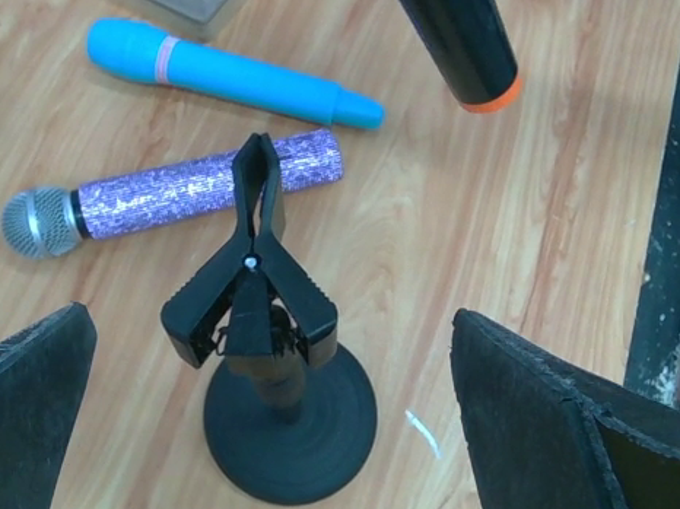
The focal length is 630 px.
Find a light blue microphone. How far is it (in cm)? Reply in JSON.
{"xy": [228, 66], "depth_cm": 47.5}
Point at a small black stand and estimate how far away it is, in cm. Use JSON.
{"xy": [288, 420], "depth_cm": 38.3}
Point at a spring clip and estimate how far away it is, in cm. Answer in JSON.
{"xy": [248, 274], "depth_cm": 19.1}
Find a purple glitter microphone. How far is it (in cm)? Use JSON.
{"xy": [191, 193], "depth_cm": 43.6}
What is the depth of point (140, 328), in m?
0.435
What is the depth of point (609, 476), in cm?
8.1
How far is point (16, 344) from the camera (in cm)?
11.4
